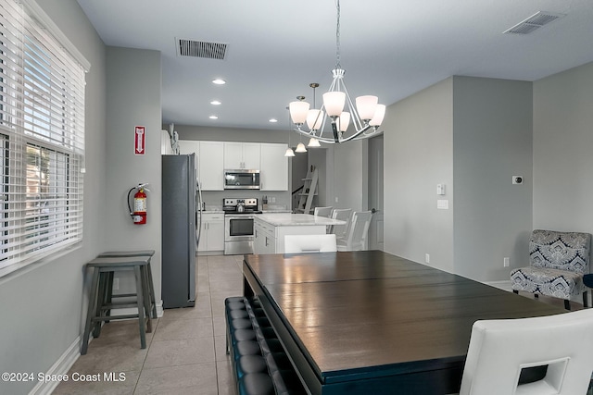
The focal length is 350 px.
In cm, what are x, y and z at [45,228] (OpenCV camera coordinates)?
(-148, 19, 207)

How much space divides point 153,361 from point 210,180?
493 cm

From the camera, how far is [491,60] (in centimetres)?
374

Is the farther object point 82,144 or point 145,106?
point 145,106

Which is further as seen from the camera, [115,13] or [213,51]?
[213,51]

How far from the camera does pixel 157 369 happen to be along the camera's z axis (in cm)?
237

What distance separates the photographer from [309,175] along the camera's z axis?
950cm

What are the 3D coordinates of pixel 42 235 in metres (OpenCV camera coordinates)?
(-1.49, 0.22, 2.06)

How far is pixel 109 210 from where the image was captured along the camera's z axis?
329 centimetres

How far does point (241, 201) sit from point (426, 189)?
158 inches

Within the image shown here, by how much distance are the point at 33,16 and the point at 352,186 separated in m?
6.02

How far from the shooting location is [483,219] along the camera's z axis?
14.1 ft

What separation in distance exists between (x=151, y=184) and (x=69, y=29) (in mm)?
1422

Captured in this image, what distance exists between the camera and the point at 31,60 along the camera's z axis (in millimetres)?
1963

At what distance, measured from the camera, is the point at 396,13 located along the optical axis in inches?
108

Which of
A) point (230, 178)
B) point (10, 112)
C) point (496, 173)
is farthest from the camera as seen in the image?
point (230, 178)

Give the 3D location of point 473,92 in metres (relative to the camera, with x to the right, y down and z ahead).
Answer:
(2.16, -1.27, 4.27)

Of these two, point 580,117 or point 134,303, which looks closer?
point 134,303

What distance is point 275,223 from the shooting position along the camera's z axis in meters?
4.34

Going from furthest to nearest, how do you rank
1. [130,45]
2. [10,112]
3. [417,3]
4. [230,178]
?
[230,178] → [130,45] → [417,3] → [10,112]

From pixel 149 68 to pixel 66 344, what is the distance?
251cm

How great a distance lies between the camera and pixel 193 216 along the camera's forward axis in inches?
145

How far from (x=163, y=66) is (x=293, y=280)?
10.2 ft
